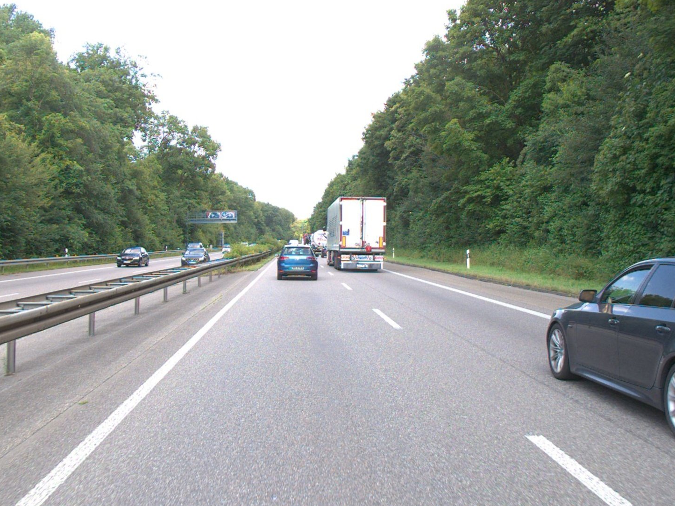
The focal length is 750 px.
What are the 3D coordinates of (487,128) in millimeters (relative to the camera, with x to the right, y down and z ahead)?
(9100, -7202, 46075)

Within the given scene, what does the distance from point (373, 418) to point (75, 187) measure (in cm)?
5613

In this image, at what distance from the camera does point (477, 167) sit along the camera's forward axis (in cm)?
4736

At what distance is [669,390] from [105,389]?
5.42m

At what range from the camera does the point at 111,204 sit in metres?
70.8

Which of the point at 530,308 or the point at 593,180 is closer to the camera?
the point at 530,308

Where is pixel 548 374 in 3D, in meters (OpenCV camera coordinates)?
(2.54, 1.39, 9.20)

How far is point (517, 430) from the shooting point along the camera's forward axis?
639 centimetres

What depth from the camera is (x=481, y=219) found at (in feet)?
168

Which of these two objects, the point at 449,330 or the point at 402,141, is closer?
the point at 449,330

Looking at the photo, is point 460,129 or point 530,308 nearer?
point 530,308

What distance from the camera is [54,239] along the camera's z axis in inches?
2217

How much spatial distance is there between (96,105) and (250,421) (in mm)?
69065

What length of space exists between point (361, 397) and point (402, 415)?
809mm

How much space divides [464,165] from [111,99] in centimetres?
4515

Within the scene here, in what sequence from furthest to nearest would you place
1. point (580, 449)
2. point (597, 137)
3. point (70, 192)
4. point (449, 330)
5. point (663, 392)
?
1. point (70, 192)
2. point (597, 137)
3. point (449, 330)
4. point (663, 392)
5. point (580, 449)

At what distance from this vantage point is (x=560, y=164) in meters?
34.9

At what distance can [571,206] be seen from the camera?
32947 mm

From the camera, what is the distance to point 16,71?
2412 inches

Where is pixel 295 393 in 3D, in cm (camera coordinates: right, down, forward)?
(-42, 137, 772)

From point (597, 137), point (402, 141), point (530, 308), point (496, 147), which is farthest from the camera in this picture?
point (402, 141)

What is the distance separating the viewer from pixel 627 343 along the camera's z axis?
24.0 feet

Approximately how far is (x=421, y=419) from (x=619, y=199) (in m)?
23.5
